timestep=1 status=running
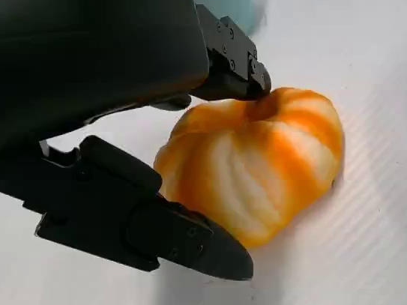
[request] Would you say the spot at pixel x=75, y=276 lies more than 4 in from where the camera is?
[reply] yep
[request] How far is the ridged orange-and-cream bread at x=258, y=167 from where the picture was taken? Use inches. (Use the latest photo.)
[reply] about 4.8 in
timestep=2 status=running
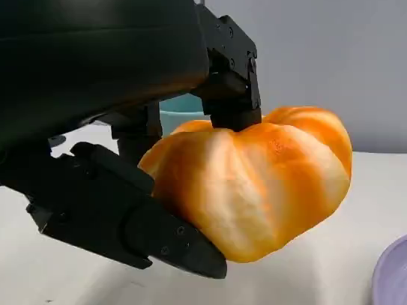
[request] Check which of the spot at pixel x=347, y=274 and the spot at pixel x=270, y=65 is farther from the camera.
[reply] the spot at pixel x=270, y=65
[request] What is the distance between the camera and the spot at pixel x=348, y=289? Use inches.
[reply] about 7.7 in
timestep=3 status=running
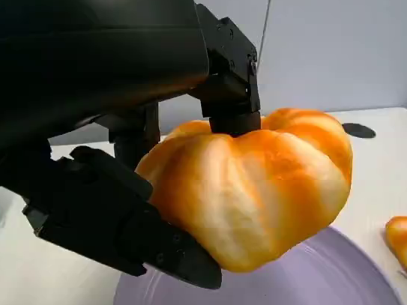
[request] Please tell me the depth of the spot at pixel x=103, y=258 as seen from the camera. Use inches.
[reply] about 3.4 in
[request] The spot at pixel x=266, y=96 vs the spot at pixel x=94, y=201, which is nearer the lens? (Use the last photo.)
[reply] the spot at pixel x=94, y=201
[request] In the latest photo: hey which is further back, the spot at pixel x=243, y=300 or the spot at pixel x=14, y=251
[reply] the spot at pixel x=14, y=251
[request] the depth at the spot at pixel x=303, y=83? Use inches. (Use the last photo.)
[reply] about 20.0 in
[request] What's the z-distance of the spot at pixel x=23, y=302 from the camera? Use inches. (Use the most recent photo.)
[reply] about 8.5 in
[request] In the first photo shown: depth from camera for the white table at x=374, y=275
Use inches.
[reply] about 4.8 in
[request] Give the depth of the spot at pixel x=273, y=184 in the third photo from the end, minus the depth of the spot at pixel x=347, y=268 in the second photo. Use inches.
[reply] -3.5 in
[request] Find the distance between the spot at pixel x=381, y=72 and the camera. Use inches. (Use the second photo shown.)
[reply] about 14.8 in
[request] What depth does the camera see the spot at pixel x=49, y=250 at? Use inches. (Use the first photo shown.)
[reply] about 9.6 in
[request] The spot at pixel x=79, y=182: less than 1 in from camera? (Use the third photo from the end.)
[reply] nope
